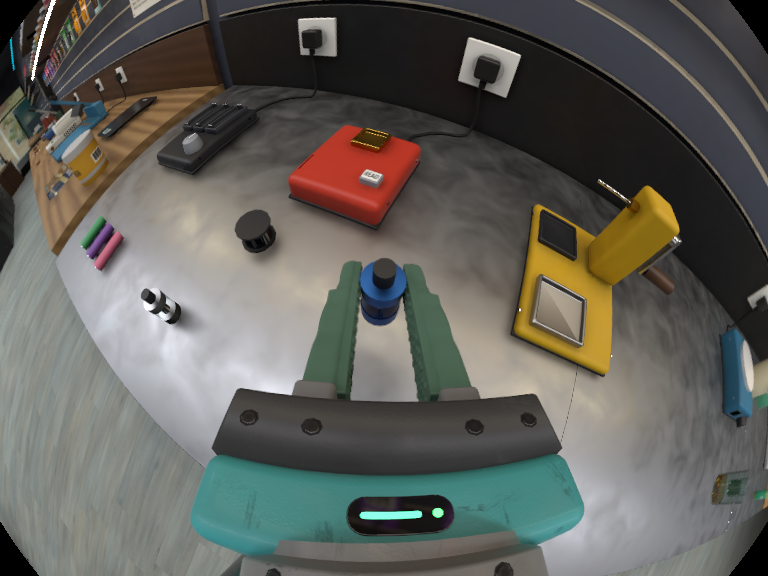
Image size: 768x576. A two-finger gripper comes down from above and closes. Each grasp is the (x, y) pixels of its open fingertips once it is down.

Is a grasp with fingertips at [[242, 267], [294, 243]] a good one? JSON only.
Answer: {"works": false, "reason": "slips"}

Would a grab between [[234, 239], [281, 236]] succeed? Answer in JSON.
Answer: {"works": true}

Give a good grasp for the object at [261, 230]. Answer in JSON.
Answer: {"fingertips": [[234, 248], [281, 222]]}

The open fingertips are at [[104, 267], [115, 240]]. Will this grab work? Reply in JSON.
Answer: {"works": false, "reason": "slips"}

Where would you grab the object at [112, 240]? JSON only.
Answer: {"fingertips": [[95, 274], [128, 232]]}

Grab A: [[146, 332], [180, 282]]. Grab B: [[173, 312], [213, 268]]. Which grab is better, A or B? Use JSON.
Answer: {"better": "A", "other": "finger_hits_object"}

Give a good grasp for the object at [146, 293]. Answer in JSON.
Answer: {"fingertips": [[153, 326], [173, 288]]}

